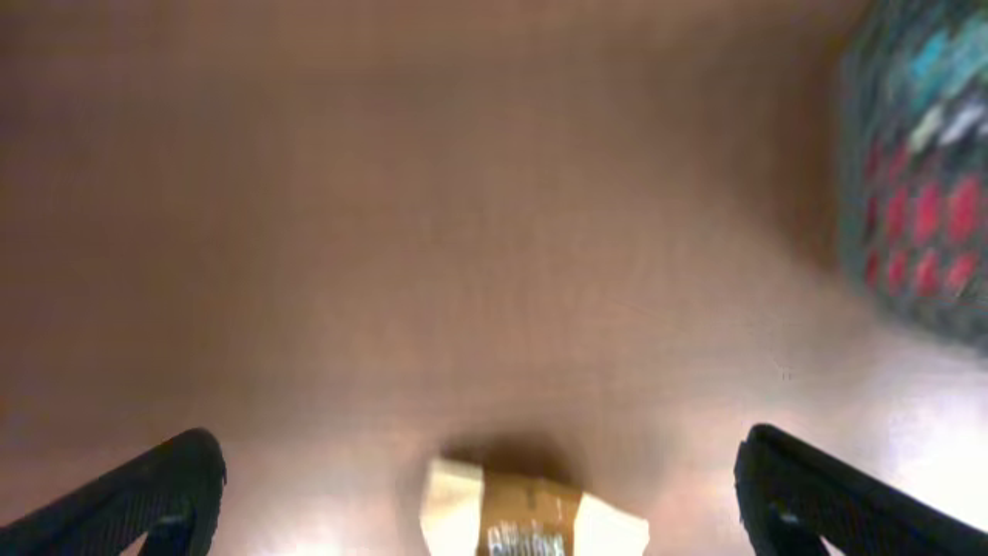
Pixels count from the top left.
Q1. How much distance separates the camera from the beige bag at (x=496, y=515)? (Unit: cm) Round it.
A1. 34

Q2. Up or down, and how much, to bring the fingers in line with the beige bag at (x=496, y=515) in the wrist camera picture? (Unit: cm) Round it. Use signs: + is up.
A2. -22

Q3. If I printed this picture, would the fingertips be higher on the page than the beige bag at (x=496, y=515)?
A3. yes

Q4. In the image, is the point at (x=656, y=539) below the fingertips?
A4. yes

